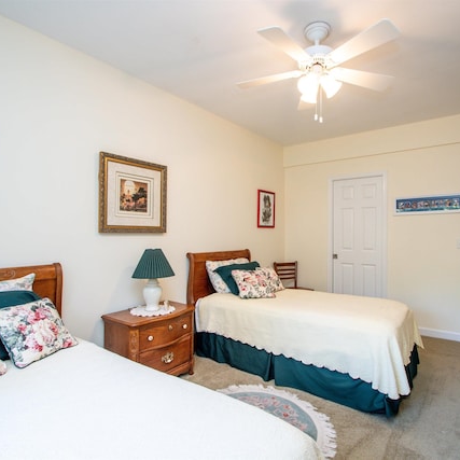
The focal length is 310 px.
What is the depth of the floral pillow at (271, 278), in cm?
336.3
